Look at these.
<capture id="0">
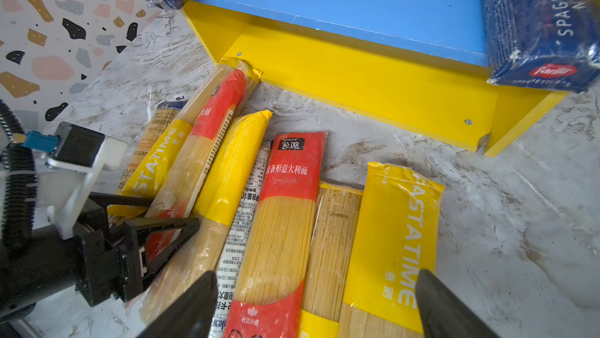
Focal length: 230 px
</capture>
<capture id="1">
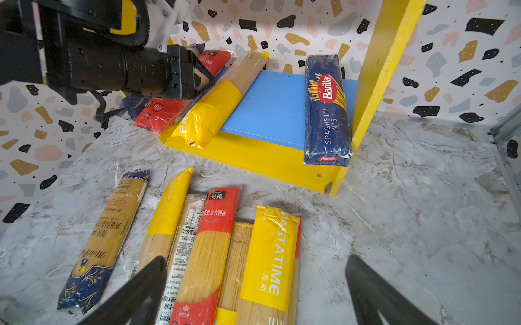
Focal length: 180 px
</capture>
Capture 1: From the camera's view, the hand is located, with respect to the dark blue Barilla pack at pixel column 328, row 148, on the left.
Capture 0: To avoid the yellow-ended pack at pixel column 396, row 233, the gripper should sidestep left.
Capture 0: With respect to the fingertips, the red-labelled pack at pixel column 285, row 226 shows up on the left side of the frame.
